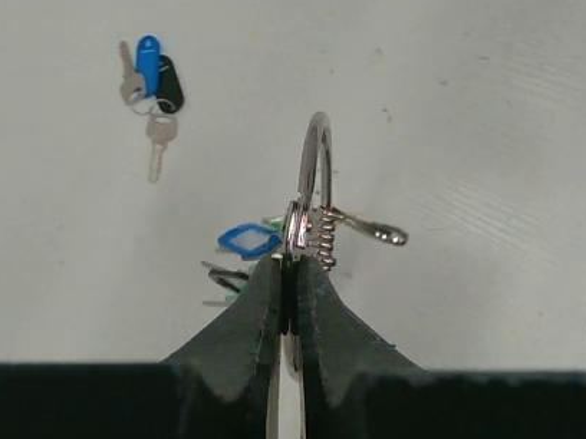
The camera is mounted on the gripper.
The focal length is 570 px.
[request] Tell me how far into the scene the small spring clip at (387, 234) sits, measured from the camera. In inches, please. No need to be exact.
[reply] 15 in
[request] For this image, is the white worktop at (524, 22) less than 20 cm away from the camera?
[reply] no
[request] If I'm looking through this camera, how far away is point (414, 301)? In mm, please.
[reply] 371 mm
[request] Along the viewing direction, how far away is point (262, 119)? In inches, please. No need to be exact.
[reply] 16 in
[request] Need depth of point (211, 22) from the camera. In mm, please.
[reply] 421 mm
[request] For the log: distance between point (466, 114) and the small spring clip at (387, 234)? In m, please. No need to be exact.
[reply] 0.10 m
